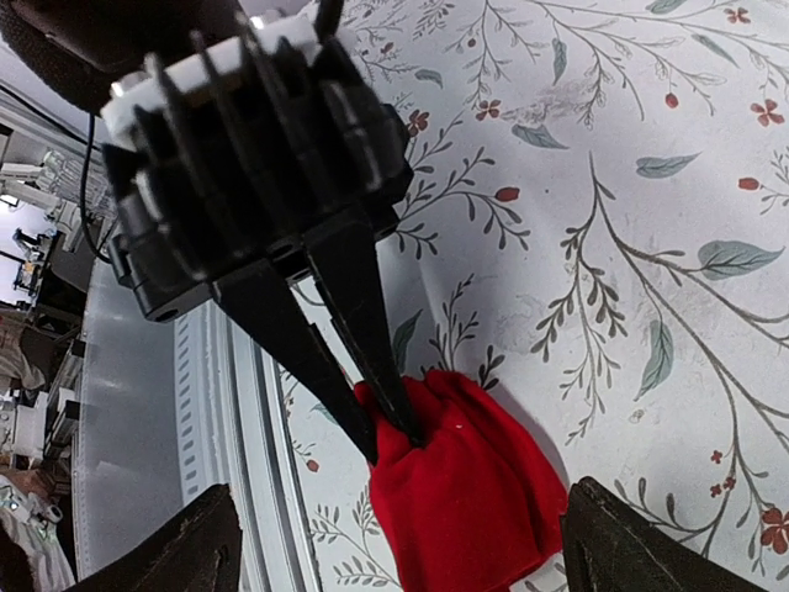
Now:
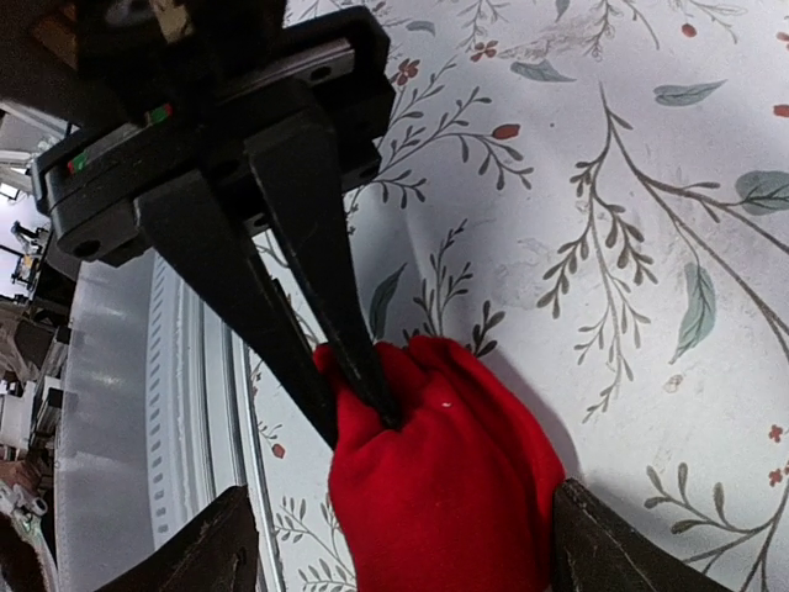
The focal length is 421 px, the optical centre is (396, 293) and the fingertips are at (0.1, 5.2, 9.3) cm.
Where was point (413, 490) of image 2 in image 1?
[437, 495]
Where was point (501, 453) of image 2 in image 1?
[503, 468]
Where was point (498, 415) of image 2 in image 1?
[503, 436]
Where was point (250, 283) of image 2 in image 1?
[312, 344]
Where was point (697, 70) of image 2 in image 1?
[675, 142]
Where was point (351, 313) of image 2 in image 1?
[387, 362]
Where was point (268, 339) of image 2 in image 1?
[324, 385]
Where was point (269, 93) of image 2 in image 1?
[321, 199]
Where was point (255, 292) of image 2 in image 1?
[316, 352]
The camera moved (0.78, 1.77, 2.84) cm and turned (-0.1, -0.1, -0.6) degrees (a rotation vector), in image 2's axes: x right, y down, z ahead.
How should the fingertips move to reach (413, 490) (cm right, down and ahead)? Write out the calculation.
Match in image 1: (437, 495)
Lens distortion: too large to triangulate
Depth by eye ≈ 8.2 cm
Right of the camera ≈ 0.4 cm
Down from the camera ≈ 4.2 cm
Offset = (right, down, depth) − fingertips = (0.4, 4.2, 8.2) − (0.1, 5.2, 9.3) = (0.3, -1.0, -1.1) cm
Would closing now pinch that exact spot? maybe
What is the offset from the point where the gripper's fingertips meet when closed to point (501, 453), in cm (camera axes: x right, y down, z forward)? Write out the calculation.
Match in image 1: (503, 468)
Lens distortion: too large to triangulate
Depth by eye ≈ 9.4 cm
Right of the camera ≈ 2.5 cm
Down from the camera ≈ 3.8 cm
Offset = (right, down, depth) − fingertips = (2.5, 3.8, 9.4) − (0.1, 5.2, 9.3) = (2.4, -1.4, 0.1) cm
Would closing now pinch that exact spot? maybe
